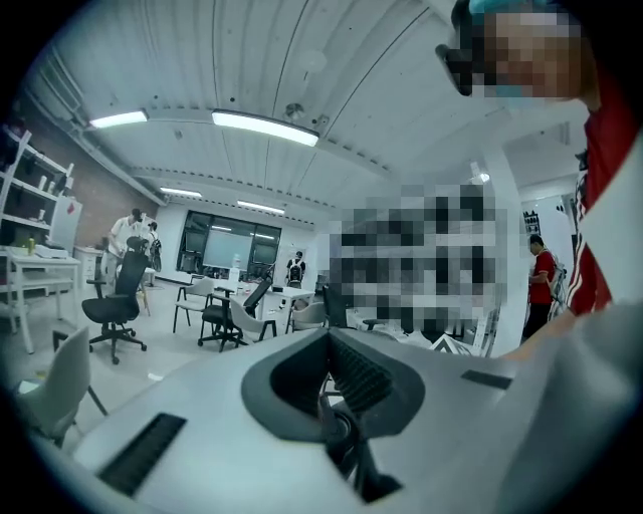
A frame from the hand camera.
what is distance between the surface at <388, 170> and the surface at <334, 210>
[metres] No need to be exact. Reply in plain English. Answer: Close to 1.9 meters.
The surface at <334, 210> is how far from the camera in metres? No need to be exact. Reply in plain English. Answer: It's roughly 3.9 meters from the lens.
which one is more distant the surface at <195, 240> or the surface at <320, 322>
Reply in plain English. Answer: The surface at <195, 240> is further away.
